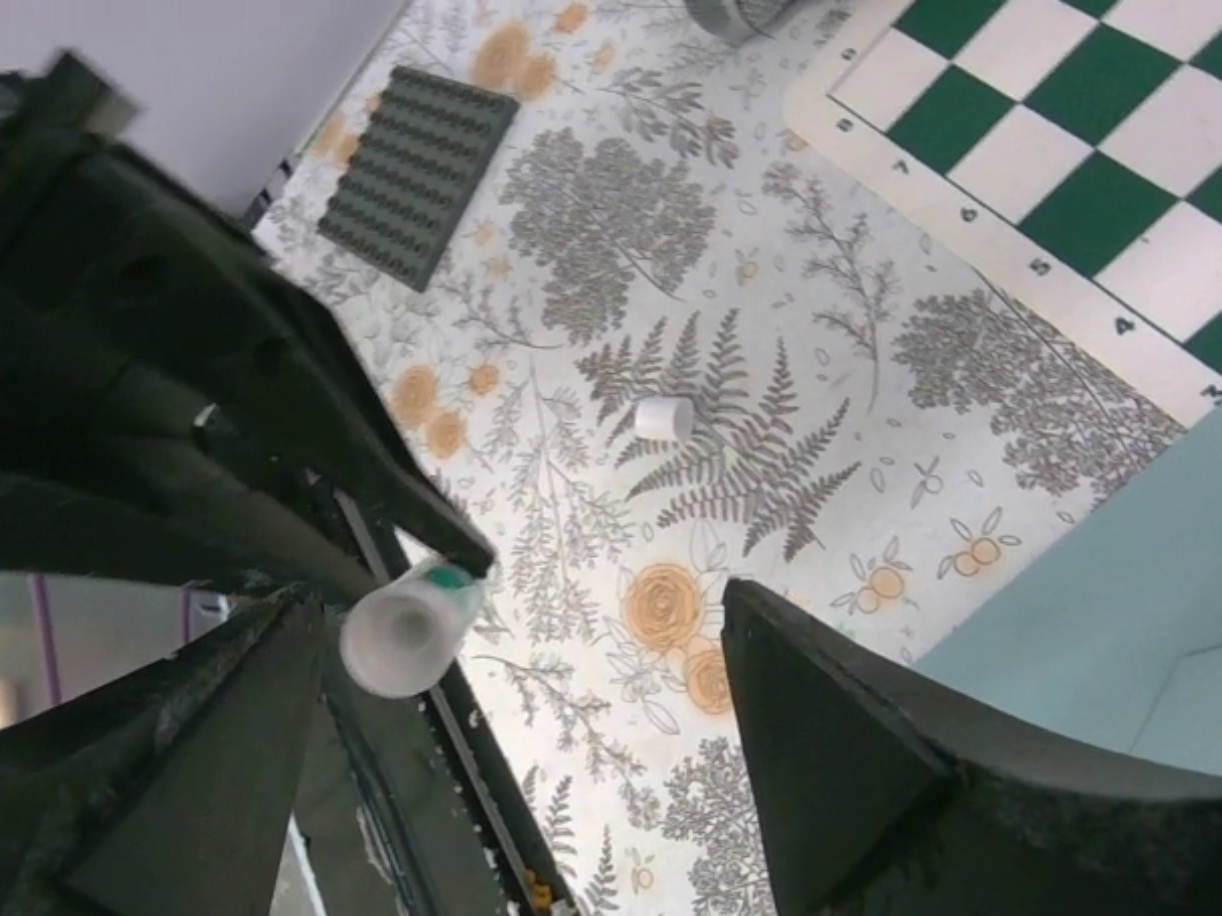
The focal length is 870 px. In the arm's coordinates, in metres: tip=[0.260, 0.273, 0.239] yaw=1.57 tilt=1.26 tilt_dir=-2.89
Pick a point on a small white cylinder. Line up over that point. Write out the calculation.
Small white cylinder: pixel (663, 411)
Where the gripper would land: (908, 681)
Error right in the image ≈ -0.084 m
Error up in the image ≈ 0.123 m
Image right, in the arm's axes = (cos(yaw), sin(yaw)) = (cos(1.57), sin(1.57)) = (0.001, 1.000)
Image up, in the arm's axes = (-sin(yaw), cos(yaw)) = (-1.000, 0.001)
Move = error right · image right + error up · image up = -0.084 · (0.001, 1.000) + 0.123 · (-1.000, 0.001) = (-0.123, -0.084) m
Goal = tip + move = (0.260, 0.273) + (-0.123, -0.084) = (0.137, 0.189) m
Length of the move = √((-0.123)² + (-0.084)²) = 0.149 m
Lined up to begin with (within 0.02 m)? 0.149 ≥ 0.02, so no
